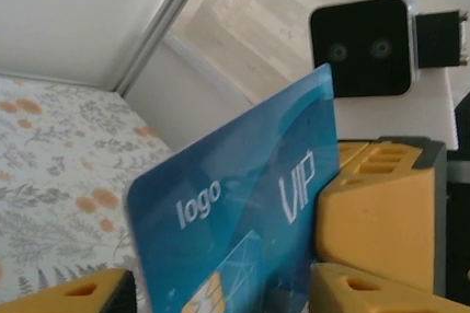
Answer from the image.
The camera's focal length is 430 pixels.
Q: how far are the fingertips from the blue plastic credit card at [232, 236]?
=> 0.7 inches
